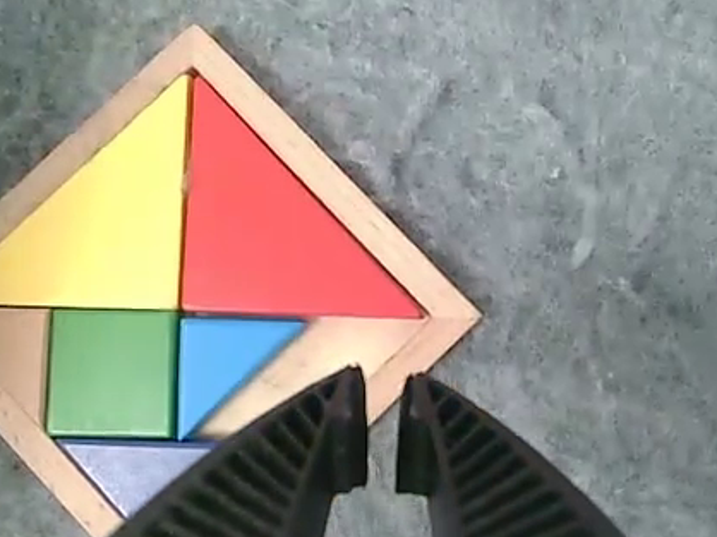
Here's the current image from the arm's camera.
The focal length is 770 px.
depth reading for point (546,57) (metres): 0.228
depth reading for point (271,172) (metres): 0.226
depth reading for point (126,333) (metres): 0.225
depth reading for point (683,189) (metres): 0.219
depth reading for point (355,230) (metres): 0.222
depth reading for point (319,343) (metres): 0.226
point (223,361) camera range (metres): 0.222
